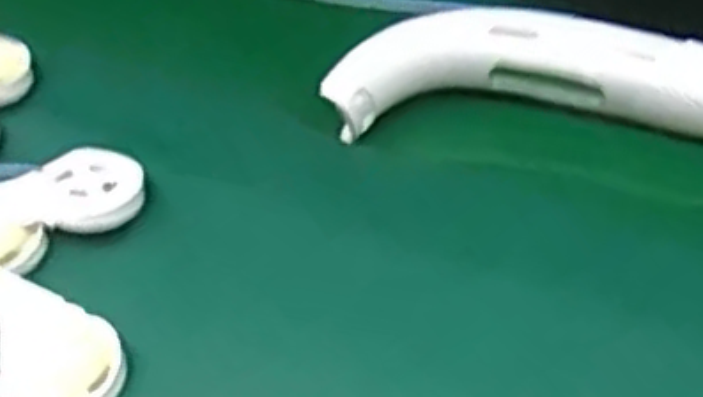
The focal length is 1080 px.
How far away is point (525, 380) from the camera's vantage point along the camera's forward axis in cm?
44.7

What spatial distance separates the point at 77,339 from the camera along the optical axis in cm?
47.2

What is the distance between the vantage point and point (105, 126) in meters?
0.566

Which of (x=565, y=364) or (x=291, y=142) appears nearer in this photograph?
(x=565, y=364)

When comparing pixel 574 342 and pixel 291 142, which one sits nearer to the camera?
pixel 574 342

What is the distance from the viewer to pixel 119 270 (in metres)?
0.506

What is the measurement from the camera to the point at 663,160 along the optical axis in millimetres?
519

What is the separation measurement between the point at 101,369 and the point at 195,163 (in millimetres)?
119

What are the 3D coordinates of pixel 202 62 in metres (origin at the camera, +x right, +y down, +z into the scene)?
(-0.076, -0.071, 0.591)

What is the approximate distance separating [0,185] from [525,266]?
245 millimetres

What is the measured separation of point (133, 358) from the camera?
47.0 cm

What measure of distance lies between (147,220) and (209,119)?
69mm

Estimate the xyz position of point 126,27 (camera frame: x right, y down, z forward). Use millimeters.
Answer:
(-123, -95, 634)

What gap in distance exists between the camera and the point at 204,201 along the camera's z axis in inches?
20.50

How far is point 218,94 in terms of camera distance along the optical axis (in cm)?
57.0

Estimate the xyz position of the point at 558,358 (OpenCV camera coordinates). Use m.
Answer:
(0.088, 0.069, 0.452)

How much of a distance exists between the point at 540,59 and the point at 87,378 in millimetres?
248

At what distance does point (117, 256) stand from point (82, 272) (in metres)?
0.017

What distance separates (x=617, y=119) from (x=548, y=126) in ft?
0.119

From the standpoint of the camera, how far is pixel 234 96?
56.6 cm

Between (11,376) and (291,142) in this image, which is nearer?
(11,376)
